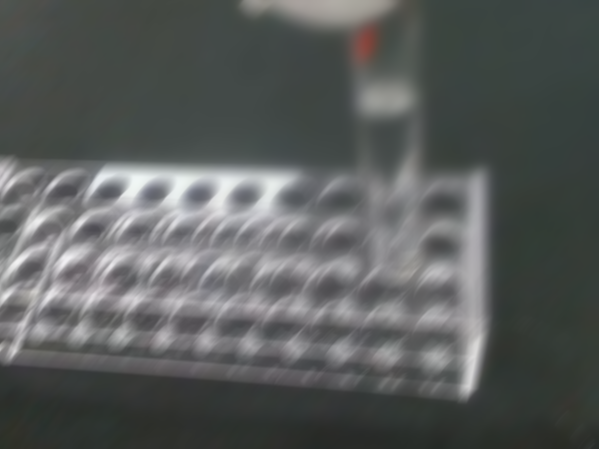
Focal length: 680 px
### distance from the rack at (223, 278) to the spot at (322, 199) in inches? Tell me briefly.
Somewhere around 2.4 in.

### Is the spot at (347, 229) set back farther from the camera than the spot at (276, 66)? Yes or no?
no

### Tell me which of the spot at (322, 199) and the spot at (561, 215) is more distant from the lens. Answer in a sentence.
That's the spot at (561, 215).

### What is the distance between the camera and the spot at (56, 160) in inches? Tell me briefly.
Roughly 18.4 in from the viewpoint.

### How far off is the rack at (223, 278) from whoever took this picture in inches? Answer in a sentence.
It's about 13.2 in away.

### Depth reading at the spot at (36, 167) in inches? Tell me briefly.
About 14.3 in.

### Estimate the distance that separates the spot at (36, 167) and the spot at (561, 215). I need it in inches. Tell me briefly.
Estimated: 11.4 in.

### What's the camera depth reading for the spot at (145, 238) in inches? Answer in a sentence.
The depth is 13.5 in.

